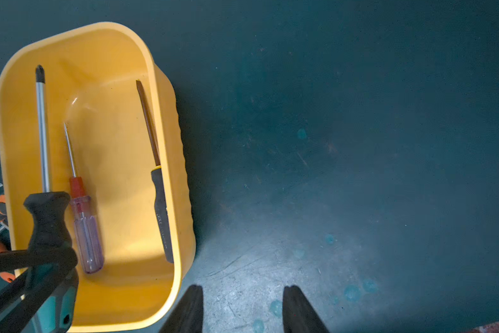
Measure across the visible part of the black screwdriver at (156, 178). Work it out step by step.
True size ≈ 18.7 cm
Opposite edges: (143, 87), (168, 261)
Size in the image = √((168 − 143)² + (261 − 87)²) = 176 px
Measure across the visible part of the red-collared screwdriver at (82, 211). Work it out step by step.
True size ≈ 15.1 cm
Opposite edges: (70, 141), (94, 272)
Size in the image = √((94 − 70)² + (272 − 141)²) = 133 px
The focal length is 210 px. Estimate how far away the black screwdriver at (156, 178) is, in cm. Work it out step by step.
Depth = focal length × true size / size in the image = 210 × 18.7 / 176 = 22.3 cm
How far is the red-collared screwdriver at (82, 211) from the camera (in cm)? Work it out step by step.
Depth = focal length × true size / size in the image = 210 × 15.1 / 133 = 23.8 cm
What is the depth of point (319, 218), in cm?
22.4
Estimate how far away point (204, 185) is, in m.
0.243
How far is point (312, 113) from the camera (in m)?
0.227
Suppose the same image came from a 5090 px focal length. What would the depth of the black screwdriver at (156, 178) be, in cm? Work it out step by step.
Depth = focal length × true size / size in the image = 5090 × 18.7 / 176 = 540.8 cm
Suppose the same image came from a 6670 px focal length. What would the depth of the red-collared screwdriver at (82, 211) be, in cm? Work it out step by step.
Depth = focal length × true size / size in the image = 6670 × 15.1 / 133 = 757.3 cm
